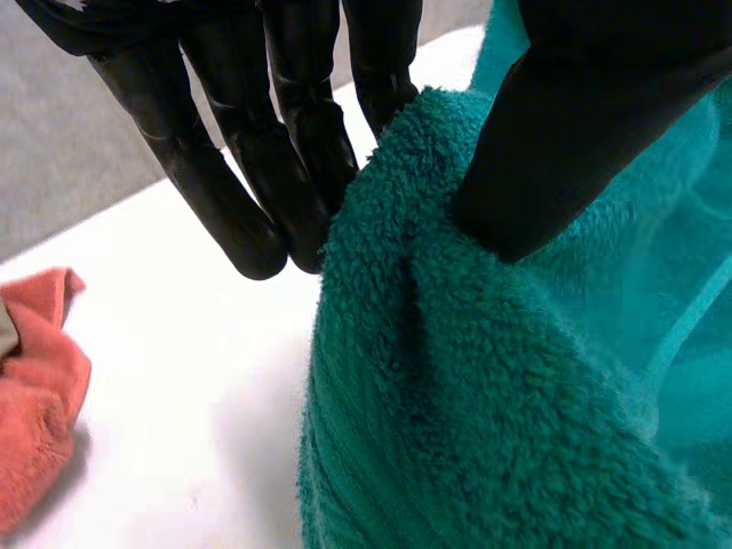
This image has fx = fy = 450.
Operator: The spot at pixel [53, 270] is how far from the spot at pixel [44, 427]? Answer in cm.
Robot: 24.3cm
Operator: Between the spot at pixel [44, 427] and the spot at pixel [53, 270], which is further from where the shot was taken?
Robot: the spot at pixel [53, 270]
